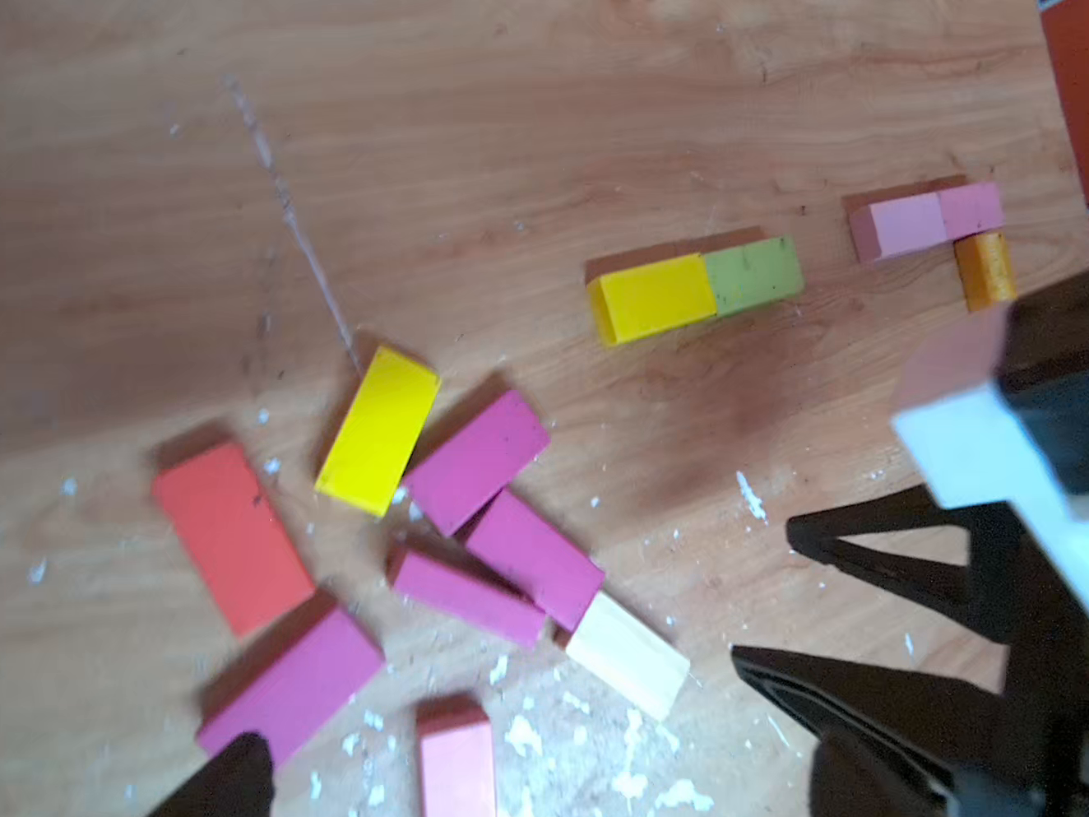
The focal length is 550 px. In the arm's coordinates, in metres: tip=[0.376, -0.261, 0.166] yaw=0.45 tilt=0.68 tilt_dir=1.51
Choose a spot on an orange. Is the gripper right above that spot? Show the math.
Orange: at (986, 271)
Spot straight below the gripper: (412, 617)
Gap right in the image ~ 0.351 m
Gap up in the image ~ 0.182 m
Image right, in the arm's axes = (cos(yaw), sin(yaw)) = (cos(0.45), sin(0.45)) = (0.900, 0.435)
Image up, in the arm's axes = (-sin(yaw), cos(yaw)) = (-0.435, 0.900)
Move = gap right * image right + gap up * image up = 0.351 * (0.900, 0.435) + 0.182 * (-0.435, 0.900) = (0.237, 0.316) m
Target = tip + move = (0.376, -0.261) + (0.237, 0.316) = (0.613, 0.055) m
Distance to move = sqrt(0.237**2 + 0.316**2) = 0.395 m
Lined up (within 0.02 m)? 0.395 >= 0.02, so no
